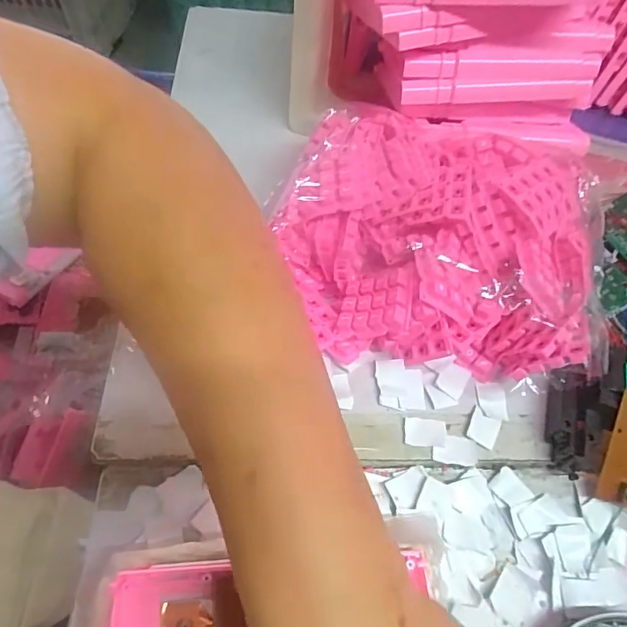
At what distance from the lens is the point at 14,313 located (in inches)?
28.55

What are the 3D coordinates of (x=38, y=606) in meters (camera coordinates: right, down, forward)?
(-0.180, 0.192, 0.317)

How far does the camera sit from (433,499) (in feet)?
1.036

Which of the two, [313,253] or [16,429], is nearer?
[313,253]

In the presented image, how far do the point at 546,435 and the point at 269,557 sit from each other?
0.258 meters

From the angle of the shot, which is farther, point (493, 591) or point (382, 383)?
point (382, 383)

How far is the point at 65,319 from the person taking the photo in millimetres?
723

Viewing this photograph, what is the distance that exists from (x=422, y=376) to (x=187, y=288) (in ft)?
0.759

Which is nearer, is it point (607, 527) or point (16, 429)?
point (607, 527)

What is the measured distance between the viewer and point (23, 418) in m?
0.692

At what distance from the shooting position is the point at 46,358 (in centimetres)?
69.9

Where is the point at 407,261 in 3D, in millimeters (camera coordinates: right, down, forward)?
(68, -37, 350)

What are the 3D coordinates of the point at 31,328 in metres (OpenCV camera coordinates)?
(-0.415, 0.022, 0.713)

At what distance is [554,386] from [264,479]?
267 millimetres

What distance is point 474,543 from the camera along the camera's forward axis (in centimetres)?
30.6

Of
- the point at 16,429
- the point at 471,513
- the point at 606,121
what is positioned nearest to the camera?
the point at 471,513

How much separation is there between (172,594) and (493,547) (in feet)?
0.645

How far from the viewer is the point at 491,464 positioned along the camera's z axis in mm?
336

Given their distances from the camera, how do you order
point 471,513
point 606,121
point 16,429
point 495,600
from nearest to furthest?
point 495,600
point 471,513
point 606,121
point 16,429

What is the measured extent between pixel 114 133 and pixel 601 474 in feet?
1.170

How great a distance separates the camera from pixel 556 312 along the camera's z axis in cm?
33.1

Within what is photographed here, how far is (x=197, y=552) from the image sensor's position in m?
0.260

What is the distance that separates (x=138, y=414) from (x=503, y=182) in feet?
0.975
